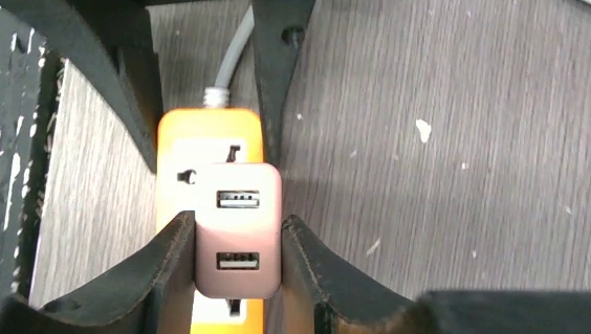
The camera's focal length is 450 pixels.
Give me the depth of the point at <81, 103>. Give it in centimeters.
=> about 23.0 centimeters
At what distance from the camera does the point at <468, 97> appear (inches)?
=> about 9.4 inches
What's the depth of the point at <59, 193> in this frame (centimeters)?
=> about 23.0 centimeters
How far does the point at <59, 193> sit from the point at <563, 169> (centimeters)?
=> about 26.0 centimeters
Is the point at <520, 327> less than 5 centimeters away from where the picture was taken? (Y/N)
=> Y
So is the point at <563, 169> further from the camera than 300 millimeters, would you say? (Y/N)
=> N
